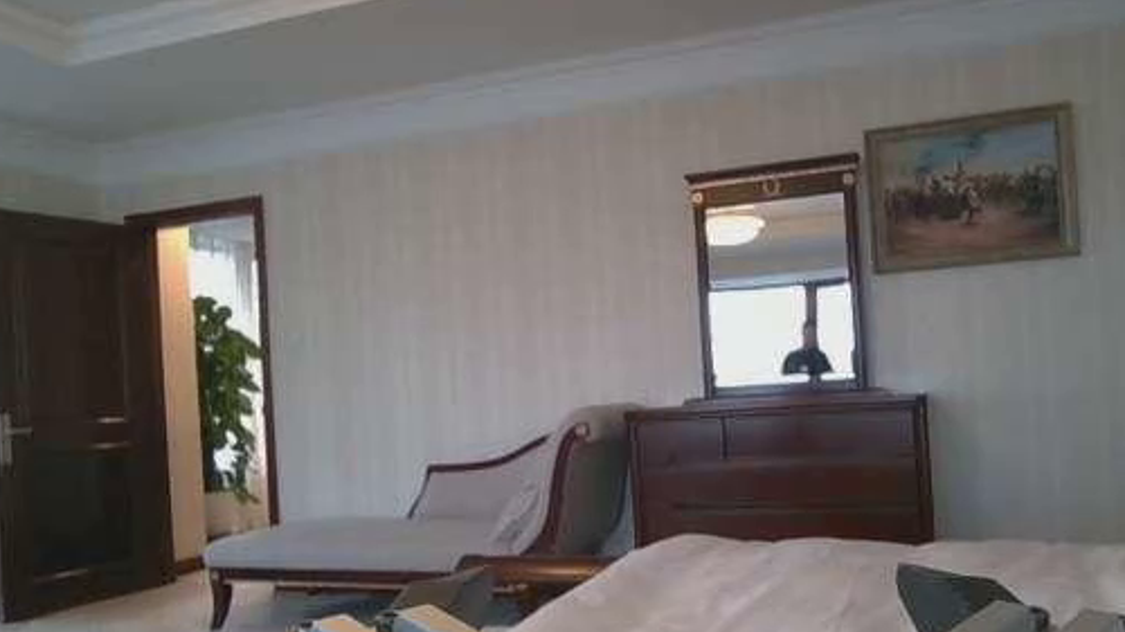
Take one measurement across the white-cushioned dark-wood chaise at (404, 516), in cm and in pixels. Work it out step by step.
True size ≈ 185.3 cm
Edges: (205, 556), (624, 473)
Size in pixels = √((624 − 205)² + (556 − 473)²) = 427 px
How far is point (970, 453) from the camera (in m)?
3.554
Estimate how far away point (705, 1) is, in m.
3.437
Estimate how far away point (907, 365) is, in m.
3.621
